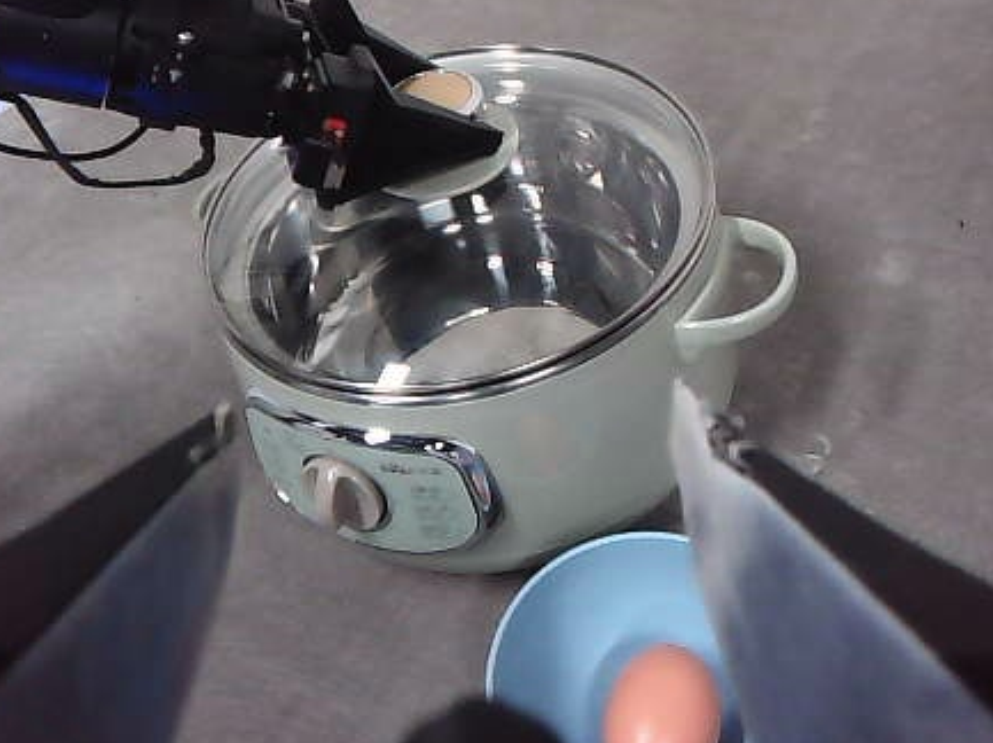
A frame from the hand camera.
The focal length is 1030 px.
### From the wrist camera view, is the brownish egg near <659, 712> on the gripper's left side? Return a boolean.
false

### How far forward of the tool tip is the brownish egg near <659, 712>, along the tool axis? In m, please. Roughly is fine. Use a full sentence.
Looking down the gripper's axis, the fingertips are behind the brownish egg near <659, 712> by 0.17 meters.

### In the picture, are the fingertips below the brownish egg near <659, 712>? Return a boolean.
False.

